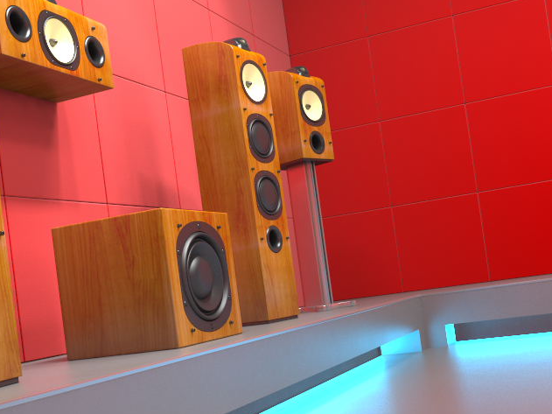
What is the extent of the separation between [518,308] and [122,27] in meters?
2.04

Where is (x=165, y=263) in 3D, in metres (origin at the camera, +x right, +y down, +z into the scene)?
(-0.28, 0.14, 1.98)

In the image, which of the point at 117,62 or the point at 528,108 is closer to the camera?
the point at 117,62

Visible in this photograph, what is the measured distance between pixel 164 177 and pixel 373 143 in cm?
167

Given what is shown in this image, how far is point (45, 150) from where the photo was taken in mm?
2584

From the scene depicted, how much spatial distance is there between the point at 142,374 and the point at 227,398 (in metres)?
0.34

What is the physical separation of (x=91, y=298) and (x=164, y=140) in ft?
4.28

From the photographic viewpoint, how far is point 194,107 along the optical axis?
290 centimetres

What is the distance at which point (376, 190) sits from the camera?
14.8ft

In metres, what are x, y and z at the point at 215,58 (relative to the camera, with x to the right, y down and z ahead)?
(-0.21, -0.53, 2.84)

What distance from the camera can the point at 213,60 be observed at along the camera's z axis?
2850 millimetres

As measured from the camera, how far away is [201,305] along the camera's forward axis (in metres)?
2.09

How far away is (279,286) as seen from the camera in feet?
9.15

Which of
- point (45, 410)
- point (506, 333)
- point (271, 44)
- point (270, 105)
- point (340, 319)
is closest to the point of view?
point (45, 410)

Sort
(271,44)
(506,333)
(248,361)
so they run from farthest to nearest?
(271,44) > (506,333) > (248,361)

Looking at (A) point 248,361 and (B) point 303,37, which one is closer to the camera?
(A) point 248,361

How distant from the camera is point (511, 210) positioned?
164 inches

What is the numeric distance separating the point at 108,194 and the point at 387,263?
206cm

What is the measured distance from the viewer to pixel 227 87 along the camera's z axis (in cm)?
281

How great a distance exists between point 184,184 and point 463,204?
5.62 feet

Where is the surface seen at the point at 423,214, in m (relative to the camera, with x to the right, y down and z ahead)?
(0.84, 0.04, 4.38)

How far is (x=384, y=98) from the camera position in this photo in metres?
4.50

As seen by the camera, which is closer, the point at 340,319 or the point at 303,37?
the point at 340,319
